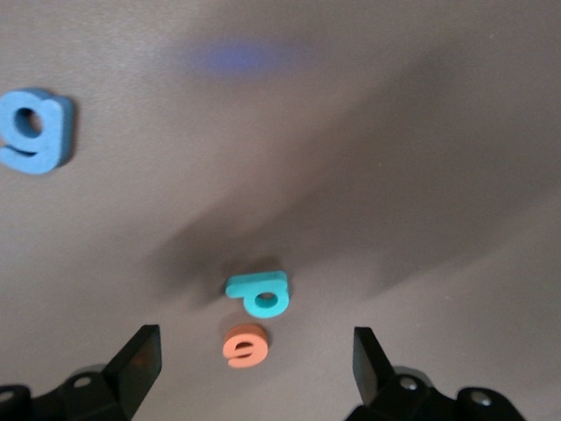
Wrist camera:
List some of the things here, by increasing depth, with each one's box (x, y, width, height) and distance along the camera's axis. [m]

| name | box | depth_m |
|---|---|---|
| blue foam letter | [0, 89, 74, 86] | 0.135 |
| blue foam letter | [225, 271, 64, 47] | 0.172 |
| orange foam letter | [223, 325, 45, 43] | 0.193 |

